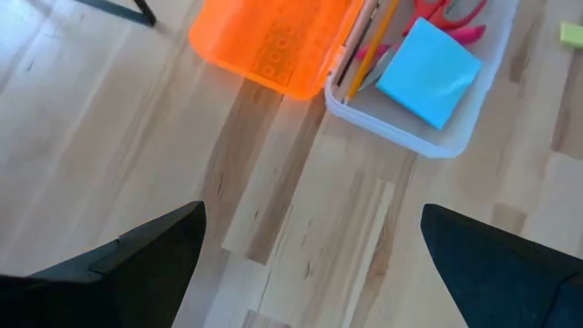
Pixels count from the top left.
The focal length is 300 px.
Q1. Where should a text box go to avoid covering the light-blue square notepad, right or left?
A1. Left.

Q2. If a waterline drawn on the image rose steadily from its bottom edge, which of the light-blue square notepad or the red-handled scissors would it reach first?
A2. The light-blue square notepad.

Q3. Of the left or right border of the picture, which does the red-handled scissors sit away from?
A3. Left.

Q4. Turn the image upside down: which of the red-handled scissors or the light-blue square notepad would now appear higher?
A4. The light-blue square notepad.

